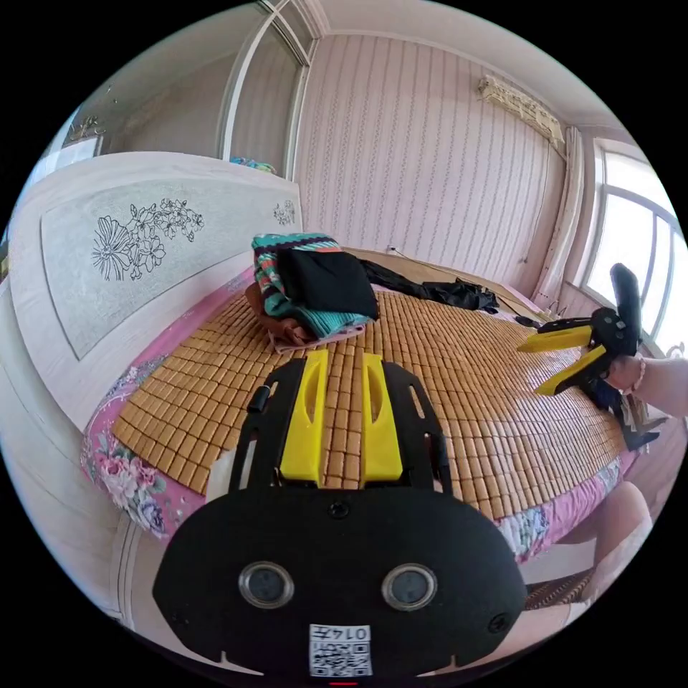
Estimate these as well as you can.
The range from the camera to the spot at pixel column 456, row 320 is 67.2 centimetres.
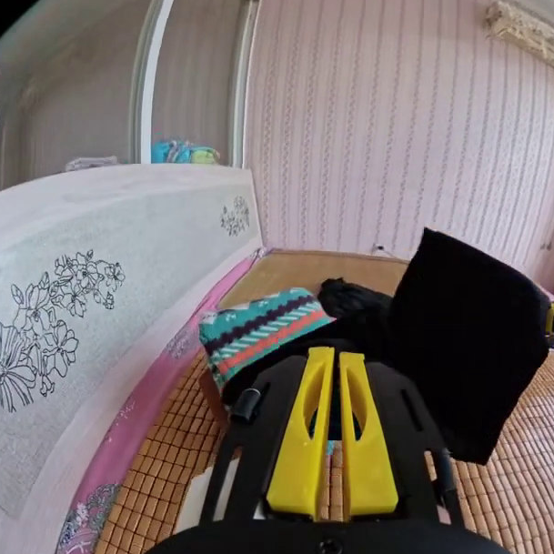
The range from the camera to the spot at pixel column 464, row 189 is 128.2 centimetres.
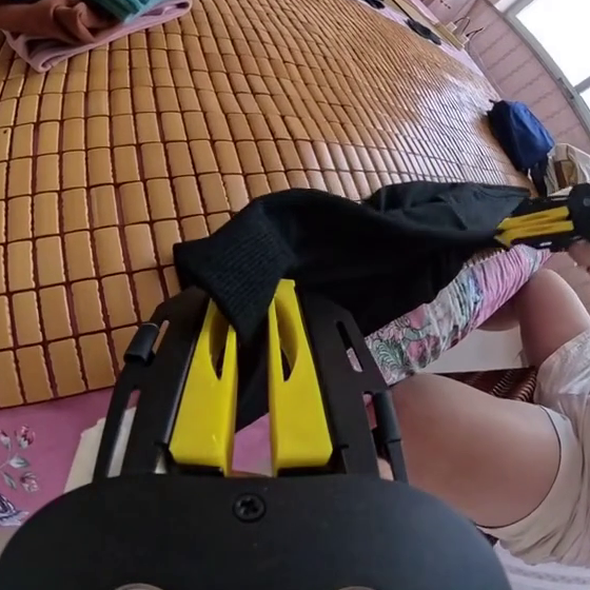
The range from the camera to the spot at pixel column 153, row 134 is 20.3 centimetres.
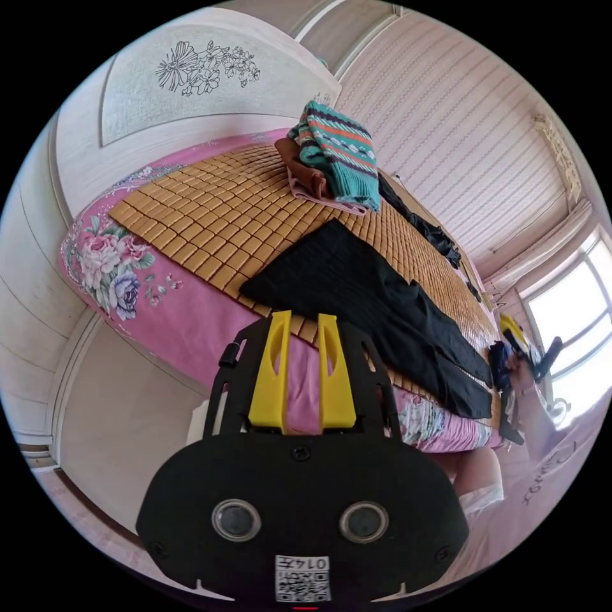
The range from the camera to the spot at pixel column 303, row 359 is 20.7 centimetres.
